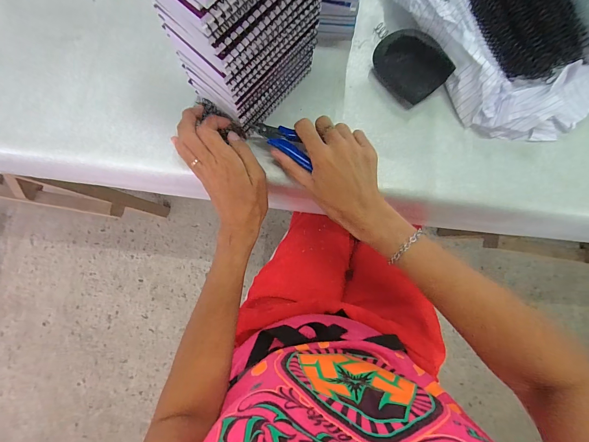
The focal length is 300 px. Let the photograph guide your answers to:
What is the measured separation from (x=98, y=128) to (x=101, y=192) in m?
0.696

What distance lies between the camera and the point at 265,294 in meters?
0.515

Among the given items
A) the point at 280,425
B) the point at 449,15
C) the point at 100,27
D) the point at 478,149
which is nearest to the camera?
the point at 280,425

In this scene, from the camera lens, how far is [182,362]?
32.6cm

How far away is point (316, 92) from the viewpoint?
0.389 metres

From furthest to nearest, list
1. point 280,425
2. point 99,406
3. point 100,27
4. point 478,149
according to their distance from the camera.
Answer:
point 99,406 > point 100,27 > point 478,149 > point 280,425

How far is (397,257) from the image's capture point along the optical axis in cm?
30.7

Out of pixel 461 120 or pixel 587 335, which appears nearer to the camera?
pixel 461 120

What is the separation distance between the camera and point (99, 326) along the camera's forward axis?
1.123 meters

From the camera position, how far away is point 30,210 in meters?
1.142

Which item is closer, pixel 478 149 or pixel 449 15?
pixel 449 15

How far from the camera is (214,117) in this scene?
332mm

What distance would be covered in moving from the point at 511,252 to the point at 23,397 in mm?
1863

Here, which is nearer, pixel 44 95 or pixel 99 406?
pixel 44 95

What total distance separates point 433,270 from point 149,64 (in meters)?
0.434

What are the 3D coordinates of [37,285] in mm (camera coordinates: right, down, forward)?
(-989, 246, 1144)

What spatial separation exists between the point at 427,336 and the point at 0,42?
2.445ft

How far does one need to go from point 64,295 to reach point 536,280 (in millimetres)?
1817

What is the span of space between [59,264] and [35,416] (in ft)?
1.760

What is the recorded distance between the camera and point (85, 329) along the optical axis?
111.8cm

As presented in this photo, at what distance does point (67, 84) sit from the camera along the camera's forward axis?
0.397 m

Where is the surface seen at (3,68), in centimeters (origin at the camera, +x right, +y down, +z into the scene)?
(-39.1, -20.5, 40.0)

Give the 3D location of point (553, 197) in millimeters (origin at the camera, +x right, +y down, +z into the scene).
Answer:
(308, -28, 354)
